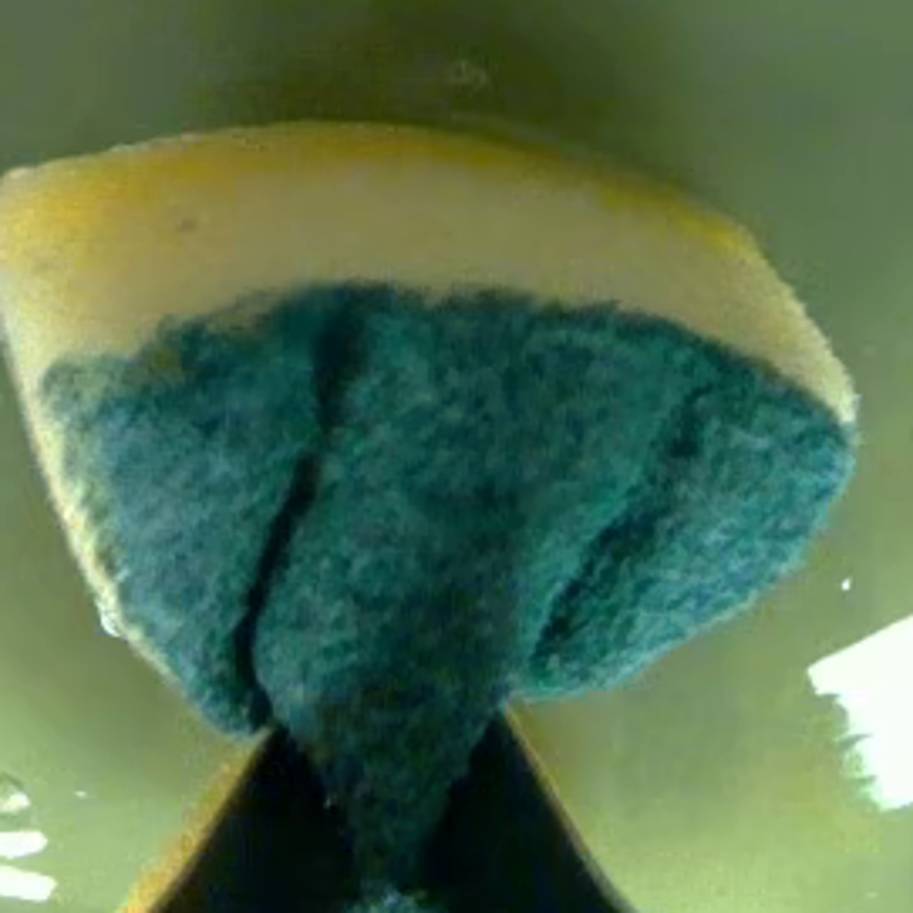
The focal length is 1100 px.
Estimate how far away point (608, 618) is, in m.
0.080
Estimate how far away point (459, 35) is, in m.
0.084
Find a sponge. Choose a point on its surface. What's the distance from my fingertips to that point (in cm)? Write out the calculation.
Where the fingertips would meet: at (391, 716), depth ≈ 9.5 cm
Sponge: at (432, 382), depth ≈ 7.1 cm
Ahead = object depth - fingertip depth = 7.1 - 9.5 = -2.4 cm
Right of the fingertips ≈ 0.3 cm
Down from the fingertips ≈ -3.0 cm
Total distance = √(ahead² + right² + down²) = √((-2.4)² + 0.3² + (-3.0)²) = 3.9 cm
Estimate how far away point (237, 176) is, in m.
0.078
